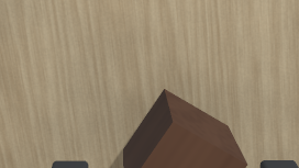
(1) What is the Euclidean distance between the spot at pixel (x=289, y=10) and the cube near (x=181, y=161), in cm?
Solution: approx 6.3 cm
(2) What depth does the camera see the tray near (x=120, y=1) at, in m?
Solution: Looks like 0.163 m.
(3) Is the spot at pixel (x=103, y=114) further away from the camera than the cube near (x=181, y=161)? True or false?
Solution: true
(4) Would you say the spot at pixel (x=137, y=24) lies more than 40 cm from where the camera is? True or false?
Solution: false
